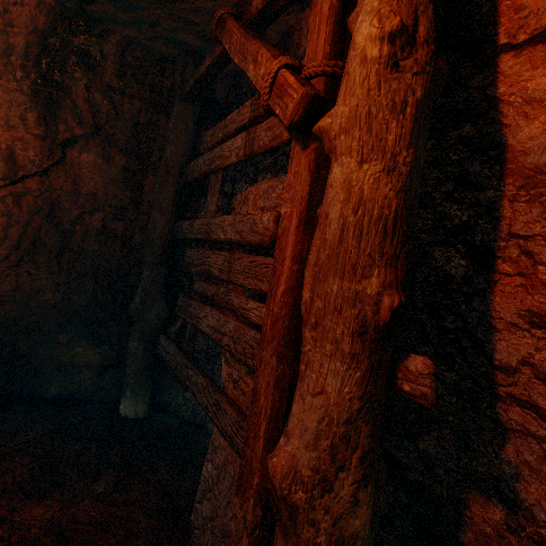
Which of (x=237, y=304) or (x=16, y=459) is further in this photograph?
(x=16, y=459)

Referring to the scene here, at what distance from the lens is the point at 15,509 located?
255cm

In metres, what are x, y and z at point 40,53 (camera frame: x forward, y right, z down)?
(3.62, -2.61, -2.46)

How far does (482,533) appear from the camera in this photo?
1756mm

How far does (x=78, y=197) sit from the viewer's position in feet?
13.6

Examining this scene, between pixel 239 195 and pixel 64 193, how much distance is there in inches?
85.0

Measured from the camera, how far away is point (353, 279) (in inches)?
52.6

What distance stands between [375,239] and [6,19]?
436 cm

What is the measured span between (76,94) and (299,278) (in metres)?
3.99

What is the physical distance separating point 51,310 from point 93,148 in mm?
2053

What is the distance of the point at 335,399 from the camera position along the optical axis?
1358 mm

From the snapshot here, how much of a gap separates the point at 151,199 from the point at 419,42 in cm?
368

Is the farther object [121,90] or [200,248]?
[121,90]

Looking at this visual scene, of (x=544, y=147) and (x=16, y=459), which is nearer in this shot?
(x=544, y=147)

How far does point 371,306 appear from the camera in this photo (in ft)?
4.32

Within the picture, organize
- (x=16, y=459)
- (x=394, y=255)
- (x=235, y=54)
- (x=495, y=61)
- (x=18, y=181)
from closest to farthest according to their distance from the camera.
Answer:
(x=394, y=255) → (x=495, y=61) → (x=235, y=54) → (x=16, y=459) → (x=18, y=181)

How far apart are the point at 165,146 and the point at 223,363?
3117 mm

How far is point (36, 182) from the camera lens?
3734 millimetres

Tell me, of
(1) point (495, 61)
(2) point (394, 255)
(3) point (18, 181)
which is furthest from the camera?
(3) point (18, 181)

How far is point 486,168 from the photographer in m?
1.72

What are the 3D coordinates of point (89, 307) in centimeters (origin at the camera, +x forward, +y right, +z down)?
(441, -233, 43)

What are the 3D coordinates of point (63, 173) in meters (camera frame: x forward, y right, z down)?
(3.97, -2.48, -1.18)

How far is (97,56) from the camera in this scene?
4.01 m
